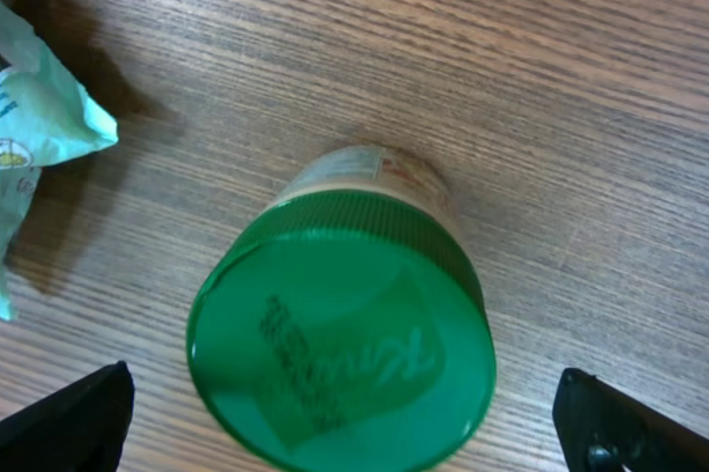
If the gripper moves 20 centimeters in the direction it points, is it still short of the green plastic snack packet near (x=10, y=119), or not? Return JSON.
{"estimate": false}
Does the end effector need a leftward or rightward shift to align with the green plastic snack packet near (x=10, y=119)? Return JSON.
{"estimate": "left"}
